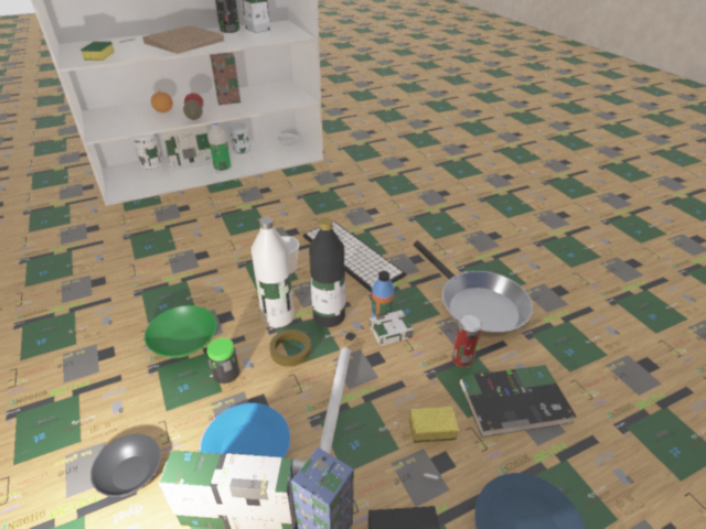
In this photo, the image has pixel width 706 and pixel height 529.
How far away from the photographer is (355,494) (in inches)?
37.76

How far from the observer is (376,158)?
207.0cm

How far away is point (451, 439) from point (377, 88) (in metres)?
2.15

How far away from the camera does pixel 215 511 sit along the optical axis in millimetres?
862

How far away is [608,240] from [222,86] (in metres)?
1.47

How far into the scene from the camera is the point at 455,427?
1035 mm

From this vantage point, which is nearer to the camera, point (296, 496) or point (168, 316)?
point (296, 496)

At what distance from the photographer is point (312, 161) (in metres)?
2.03

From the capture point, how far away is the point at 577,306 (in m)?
1.37

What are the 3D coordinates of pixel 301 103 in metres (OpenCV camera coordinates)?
(-0.199, -0.626, 1.900)

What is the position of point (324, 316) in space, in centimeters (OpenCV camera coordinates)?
(-7.3, 13.7, 128.1)

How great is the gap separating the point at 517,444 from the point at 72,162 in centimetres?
196.8

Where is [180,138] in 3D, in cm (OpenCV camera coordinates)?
(-66.5, -48.7, 189.1)

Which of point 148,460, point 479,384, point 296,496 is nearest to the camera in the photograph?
point 296,496

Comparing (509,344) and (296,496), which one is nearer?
(296,496)

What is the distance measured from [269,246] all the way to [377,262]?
437mm

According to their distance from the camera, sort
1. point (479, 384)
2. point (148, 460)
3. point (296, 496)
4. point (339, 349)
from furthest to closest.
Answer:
point (339, 349)
point (479, 384)
point (148, 460)
point (296, 496)

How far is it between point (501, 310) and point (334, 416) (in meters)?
0.57

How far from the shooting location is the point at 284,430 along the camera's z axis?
1.05 m

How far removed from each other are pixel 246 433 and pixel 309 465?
30.7cm

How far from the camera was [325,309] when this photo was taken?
1.26 metres

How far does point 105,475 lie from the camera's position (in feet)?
3.19

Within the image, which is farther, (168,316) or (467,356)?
(168,316)
